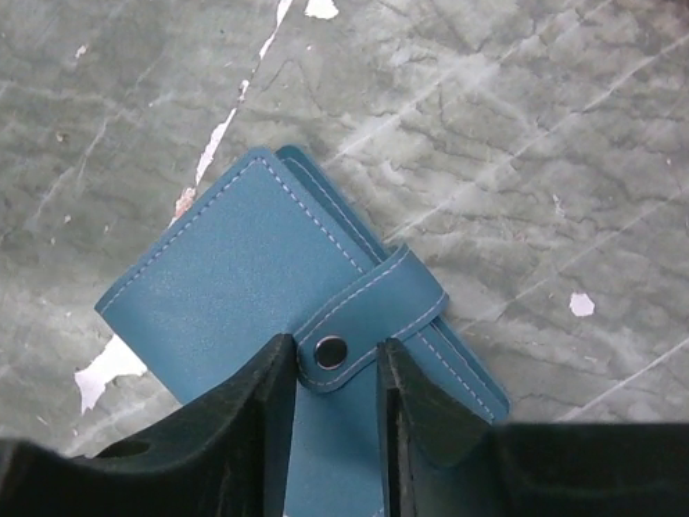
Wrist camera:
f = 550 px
In this picture, the blue card holder seen at <230, 273> is left of the gripper or right?
A) right
B) left
Answer: B
How far back from the lens is the blue card holder seen at <230, 273>?
A) 0.15 m
B) 0.05 m
C) 0.07 m
D) 0.10 m
Answer: A
